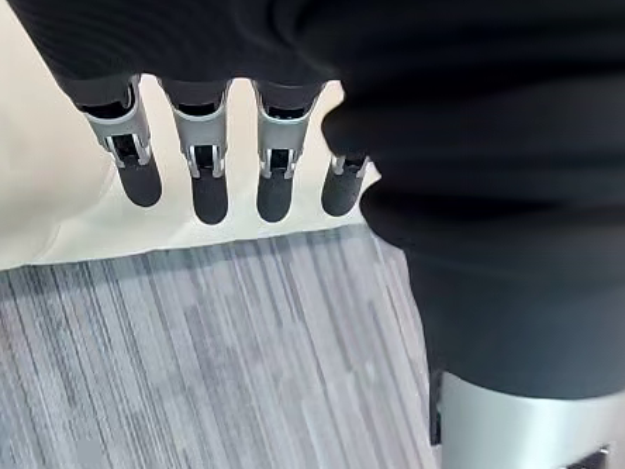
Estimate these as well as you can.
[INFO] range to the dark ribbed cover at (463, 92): 0.057 m.
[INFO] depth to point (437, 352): 0.090 m.
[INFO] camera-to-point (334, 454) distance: 0.835 m.
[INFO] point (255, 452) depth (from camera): 0.730 m.
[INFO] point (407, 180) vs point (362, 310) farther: Point (362, 310).
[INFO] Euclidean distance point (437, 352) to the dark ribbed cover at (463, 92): 0.055 m.
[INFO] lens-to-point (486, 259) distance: 0.069 m.
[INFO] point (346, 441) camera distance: 0.864 m.
